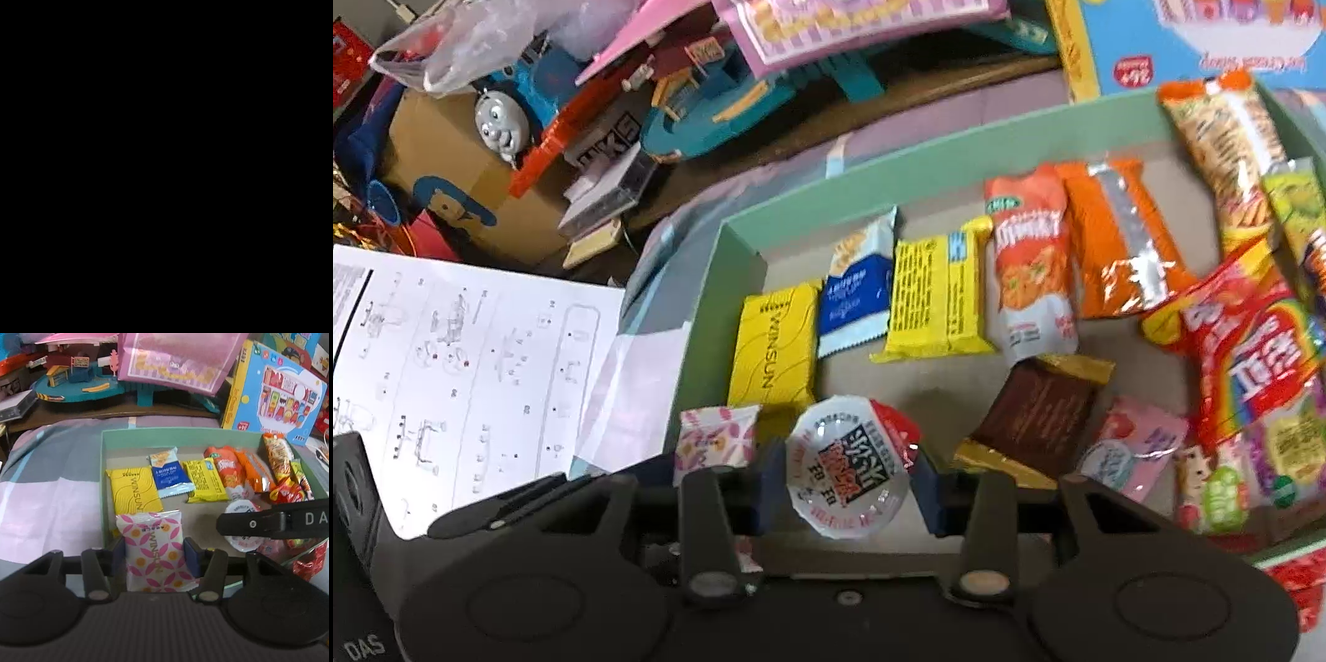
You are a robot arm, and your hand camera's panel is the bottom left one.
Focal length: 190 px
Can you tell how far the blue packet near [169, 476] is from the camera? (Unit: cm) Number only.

26.4

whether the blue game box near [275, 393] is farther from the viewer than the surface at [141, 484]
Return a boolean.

true

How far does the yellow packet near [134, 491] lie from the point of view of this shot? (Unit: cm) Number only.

23.7

